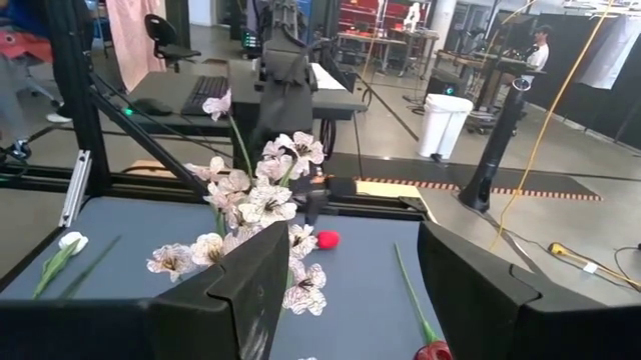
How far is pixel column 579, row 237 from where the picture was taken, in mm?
2649mm from the camera.
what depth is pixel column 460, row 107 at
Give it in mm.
Close to 3371mm.
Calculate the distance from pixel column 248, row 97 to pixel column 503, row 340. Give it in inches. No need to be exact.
About 40in, straight-line.
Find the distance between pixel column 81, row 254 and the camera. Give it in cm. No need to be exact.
Pixel column 81, row 254 sits about 55cm away.
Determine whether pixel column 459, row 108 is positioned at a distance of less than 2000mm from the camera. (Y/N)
N.
